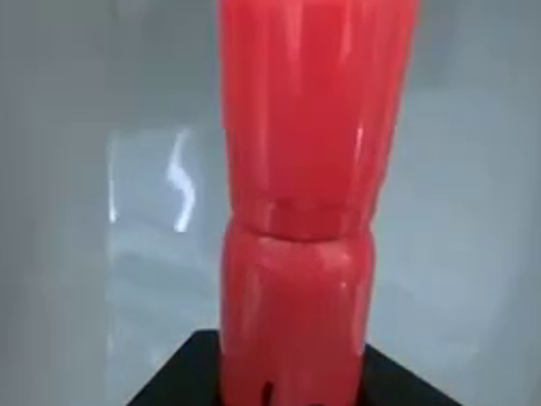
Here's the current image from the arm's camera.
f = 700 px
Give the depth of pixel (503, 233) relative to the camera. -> 18.7 cm.
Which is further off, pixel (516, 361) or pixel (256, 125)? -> Pixel (516, 361).
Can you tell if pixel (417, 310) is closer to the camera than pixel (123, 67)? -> No.
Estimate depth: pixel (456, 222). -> 18.5 cm.
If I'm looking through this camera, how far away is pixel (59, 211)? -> 17.5 cm.
